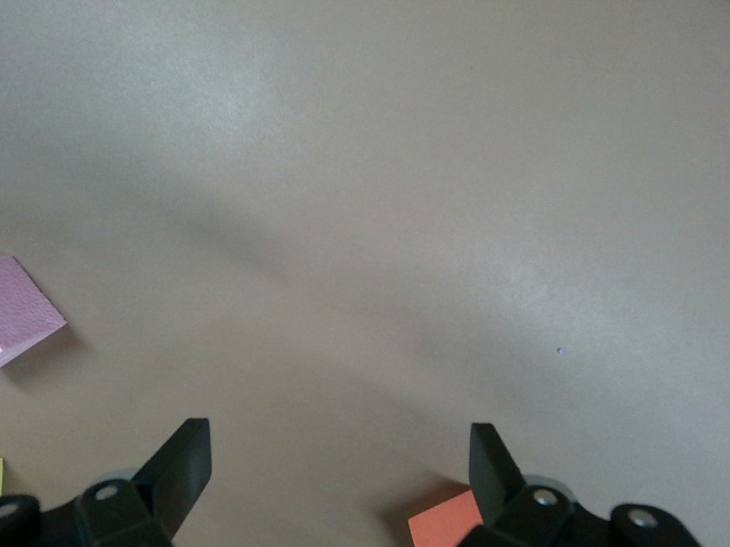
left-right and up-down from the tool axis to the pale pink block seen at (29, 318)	left by 21.2 centimeters / up by 2.5 centimeters
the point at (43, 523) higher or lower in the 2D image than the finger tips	lower
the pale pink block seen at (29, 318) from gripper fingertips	24.7 centimeters
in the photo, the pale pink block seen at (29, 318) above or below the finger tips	above
